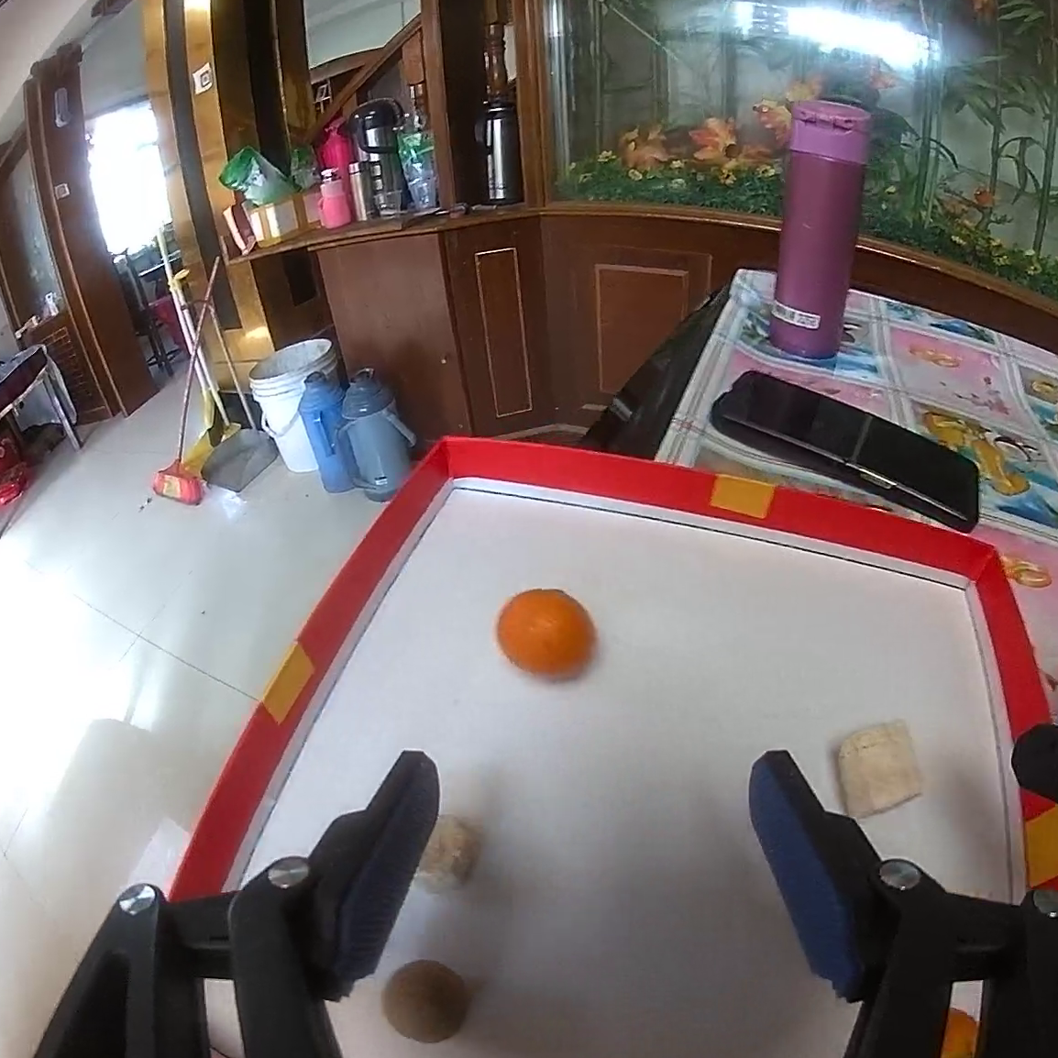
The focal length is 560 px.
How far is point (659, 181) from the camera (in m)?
0.99
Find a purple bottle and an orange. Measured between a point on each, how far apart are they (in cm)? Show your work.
Purple bottle: at (821, 231), depth ≈ 32.2 cm
Orange: at (546, 636), depth ≈ 16.7 cm
Difference in the image plane ≈ 34.3 cm
Depth difference = 32.2 − 16.7 = 15.5 cm
Total distance = √(difference in the image plane² + depth difference²) = √(34.3² + 15.5²) = 37.6 cm
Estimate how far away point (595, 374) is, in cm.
139.1
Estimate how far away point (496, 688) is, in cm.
18.6
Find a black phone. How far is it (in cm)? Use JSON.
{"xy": [765, 413], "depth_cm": 30.5}
